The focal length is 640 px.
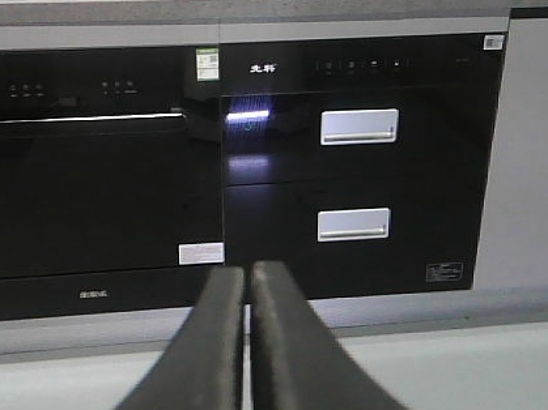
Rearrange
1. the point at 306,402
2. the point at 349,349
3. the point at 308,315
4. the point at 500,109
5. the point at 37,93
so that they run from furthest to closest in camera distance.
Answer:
the point at 349,349
the point at 500,109
the point at 37,93
the point at 308,315
the point at 306,402

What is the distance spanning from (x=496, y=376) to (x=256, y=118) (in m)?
0.782

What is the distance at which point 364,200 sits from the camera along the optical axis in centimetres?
146.2

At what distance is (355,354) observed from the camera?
5.126 ft

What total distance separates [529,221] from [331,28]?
67.3 centimetres

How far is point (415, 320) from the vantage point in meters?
1.649

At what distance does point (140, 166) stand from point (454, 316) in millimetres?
864

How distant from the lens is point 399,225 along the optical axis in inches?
59.31

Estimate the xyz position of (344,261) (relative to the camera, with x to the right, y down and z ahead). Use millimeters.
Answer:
(163, 131, 1533)

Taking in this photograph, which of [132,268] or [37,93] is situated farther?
[132,268]

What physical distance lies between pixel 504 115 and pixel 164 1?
2.487 ft

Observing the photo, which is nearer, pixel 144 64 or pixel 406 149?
pixel 144 64

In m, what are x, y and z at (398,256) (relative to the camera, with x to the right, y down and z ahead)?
(0.289, 0.119, 1.548)

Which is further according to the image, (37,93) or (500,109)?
(500,109)

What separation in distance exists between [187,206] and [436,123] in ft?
1.850

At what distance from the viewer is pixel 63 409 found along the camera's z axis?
139.4 cm

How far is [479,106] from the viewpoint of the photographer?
1392mm

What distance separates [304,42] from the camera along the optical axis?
127.1 centimetres

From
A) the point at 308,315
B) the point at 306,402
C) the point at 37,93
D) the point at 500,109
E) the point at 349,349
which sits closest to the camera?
the point at 306,402

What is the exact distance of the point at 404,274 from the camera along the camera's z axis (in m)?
1.574

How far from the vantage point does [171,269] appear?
1.471 m

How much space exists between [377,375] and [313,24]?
0.790 metres

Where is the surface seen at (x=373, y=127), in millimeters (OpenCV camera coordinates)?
(212, -166, 1381)
